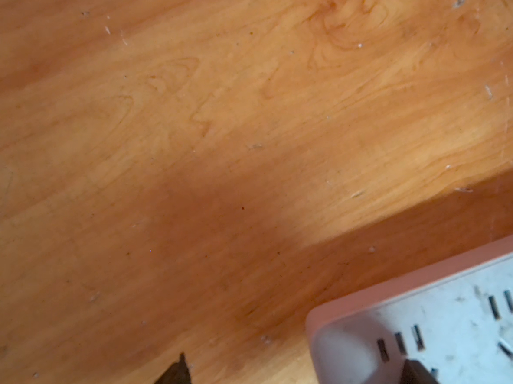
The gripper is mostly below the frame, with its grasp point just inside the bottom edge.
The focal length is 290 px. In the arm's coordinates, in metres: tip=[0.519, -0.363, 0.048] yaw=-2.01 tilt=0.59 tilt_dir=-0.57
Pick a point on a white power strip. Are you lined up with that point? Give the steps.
White power strip: at (509, 314)
Going straight down, the gripper lands at: (288, 350)
Offset right in the image ≈ 0.074 m
Offset up in the image ≈ 0.017 m
Image right, in the arm's axes = (cos(yaw), sin(yaw)) = (cos(-2.01), sin(-2.01)) = (-0.425, -0.905)
Image up, in the arm's axes = (-sin(yaw), cos(yaw)) = (0.905, -0.425)
Move = offset right × image right + offset up × image up = 0.074 × (-0.425, -0.905) + 0.017 × (0.905, -0.425) = (-0.016, -0.074) m
Target = tip + move = (0.519, -0.363) + (-0.016, -0.074) = (0.503, -0.437) m
Length of the move = √((-0.016)² + (-0.074)²) = 0.076 m
Lined up (within 0.02 m)? 0.076 ≥ 0.02, so no
